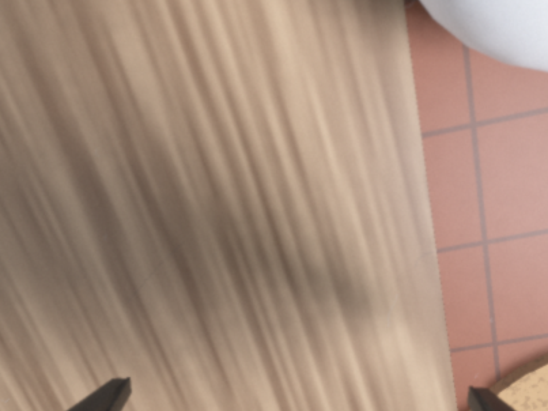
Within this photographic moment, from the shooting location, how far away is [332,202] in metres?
0.124

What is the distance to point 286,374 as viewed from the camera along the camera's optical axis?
139 mm

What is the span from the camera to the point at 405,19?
0.367ft

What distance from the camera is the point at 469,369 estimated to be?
0.133 m

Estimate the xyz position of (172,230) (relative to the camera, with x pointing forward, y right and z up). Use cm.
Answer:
(13.0, -2.7, -0.7)

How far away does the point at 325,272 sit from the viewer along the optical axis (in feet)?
0.425

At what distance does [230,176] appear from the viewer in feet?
0.410

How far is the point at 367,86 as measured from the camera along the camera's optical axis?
0.381 feet

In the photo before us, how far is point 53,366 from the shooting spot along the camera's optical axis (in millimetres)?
145

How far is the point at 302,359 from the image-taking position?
0.450ft
